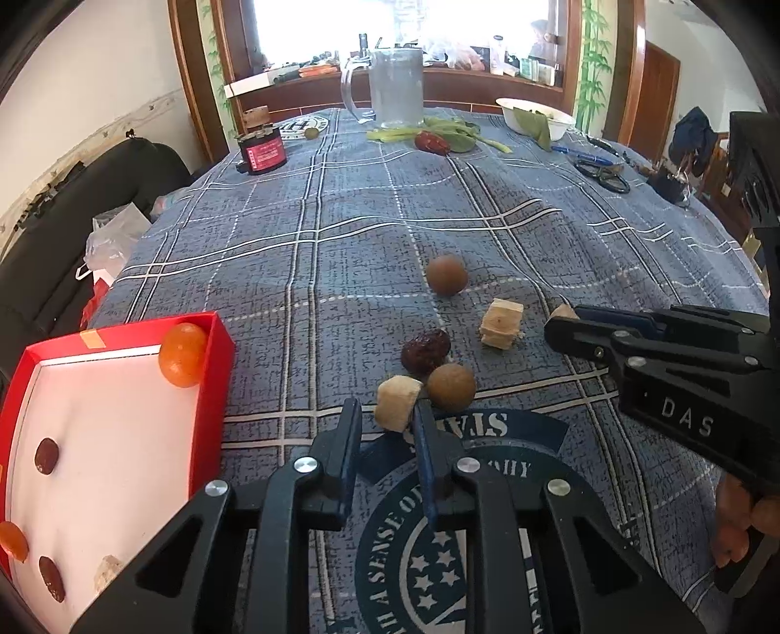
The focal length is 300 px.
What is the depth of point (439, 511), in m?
0.064
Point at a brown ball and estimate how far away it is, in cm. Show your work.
Position in the image: (451, 386)
Edge pixels: (445, 364), (457, 411)
Apparent size = √((457 − 445)² + (411 − 364)²) = 49 px
Real size ≈ 2.1 cm
Depth = focal length × real size / apparent size = 300 × 2.1 / 49 = 12.9 cm
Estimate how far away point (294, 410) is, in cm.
13.6
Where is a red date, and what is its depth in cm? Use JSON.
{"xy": [426, 142], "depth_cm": 31.1}
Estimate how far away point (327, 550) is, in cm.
9.6
